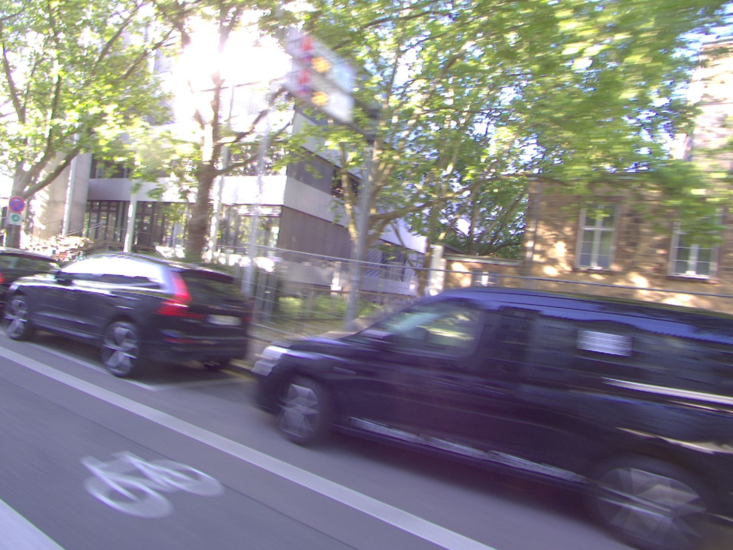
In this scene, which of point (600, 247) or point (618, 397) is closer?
point (618, 397)

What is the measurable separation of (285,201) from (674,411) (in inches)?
986

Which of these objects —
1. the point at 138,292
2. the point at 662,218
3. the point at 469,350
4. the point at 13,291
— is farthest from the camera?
the point at 662,218

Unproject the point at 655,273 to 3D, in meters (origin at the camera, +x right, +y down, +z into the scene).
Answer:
(12.30, -0.04, 19.84)

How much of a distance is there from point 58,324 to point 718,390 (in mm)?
7979

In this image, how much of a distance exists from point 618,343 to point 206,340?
4781 millimetres

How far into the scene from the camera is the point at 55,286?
6854 mm

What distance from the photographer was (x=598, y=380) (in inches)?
143

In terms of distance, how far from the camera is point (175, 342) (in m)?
5.71

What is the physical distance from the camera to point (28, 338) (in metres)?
7.23

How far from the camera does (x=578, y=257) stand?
70.5ft

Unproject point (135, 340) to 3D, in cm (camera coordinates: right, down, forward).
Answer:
(-300, 82, 575)

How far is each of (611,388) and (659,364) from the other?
0.41 meters

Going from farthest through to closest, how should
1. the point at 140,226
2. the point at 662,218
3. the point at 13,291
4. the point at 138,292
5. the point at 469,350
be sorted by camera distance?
the point at 140,226
the point at 662,218
the point at 13,291
the point at 138,292
the point at 469,350

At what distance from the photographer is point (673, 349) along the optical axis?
3.48 meters

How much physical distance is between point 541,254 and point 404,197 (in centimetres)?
743

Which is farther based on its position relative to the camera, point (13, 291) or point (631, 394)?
point (13, 291)

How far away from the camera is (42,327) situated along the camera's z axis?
676 centimetres

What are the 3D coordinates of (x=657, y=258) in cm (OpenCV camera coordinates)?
(1237, -68, 1984)

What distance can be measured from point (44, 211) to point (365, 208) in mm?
30775

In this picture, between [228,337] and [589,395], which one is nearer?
[589,395]

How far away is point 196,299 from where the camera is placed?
5884mm

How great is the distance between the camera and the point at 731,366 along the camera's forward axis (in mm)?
3421
